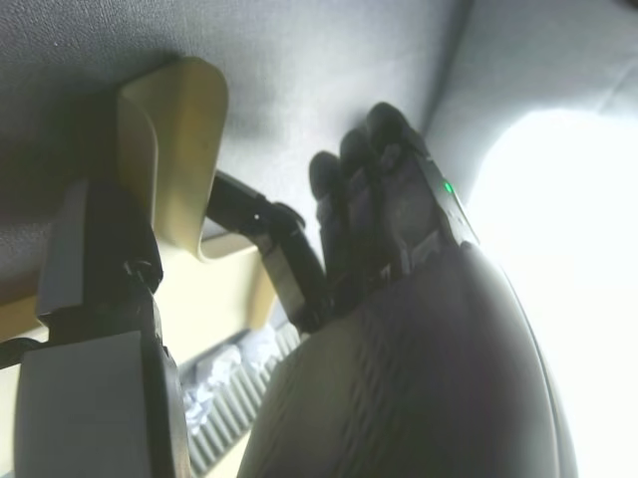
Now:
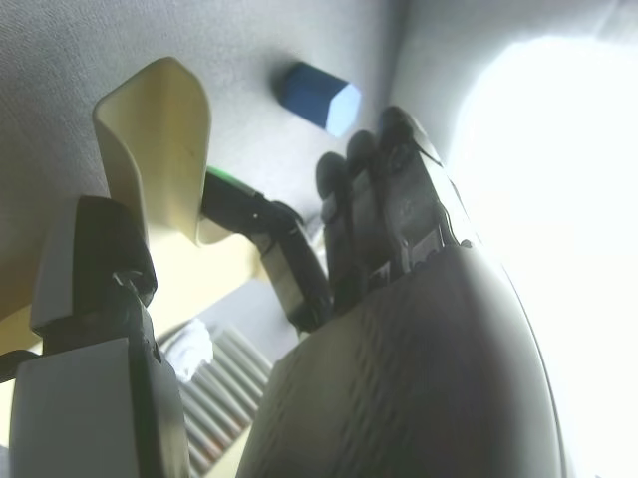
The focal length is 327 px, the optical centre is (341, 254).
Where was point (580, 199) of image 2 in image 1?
[581, 235]
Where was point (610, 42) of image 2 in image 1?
[607, 117]
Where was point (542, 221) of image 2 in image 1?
[549, 253]
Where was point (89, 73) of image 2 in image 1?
[263, 124]
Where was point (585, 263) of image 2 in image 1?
[584, 290]
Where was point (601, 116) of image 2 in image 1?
[599, 170]
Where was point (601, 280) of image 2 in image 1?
[598, 305]
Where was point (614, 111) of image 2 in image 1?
[610, 167]
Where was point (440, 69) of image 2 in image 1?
[469, 126]
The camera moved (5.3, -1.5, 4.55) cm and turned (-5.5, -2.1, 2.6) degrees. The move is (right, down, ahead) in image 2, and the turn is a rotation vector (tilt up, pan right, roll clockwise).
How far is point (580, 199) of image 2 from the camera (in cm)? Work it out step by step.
Same point in image 1: (581, 235)
Lens distortion: small
With the camera's turn undone = (581, 235) rotated by (5.5, 2.1, -2.6) degrees = (601, 191)
Parallax in x = 601 − 580 = 21 px
Pixels from centre = 601 − 341 = 260 px
Depth = (focal length × move right − pixels from centre × move ahead) ÷ parallax = (327 × 5.3 − 260 × 4.55) ÷ 21 = (1733.1 − 1183) ÷ 21 = 550.1 ÷ 21 = 26.2 cm
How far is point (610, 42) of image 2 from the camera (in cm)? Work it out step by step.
Same point in image 1: (607, 117)
Lens distortion: too large to triangulate
Depth ≈ 18.6 cm
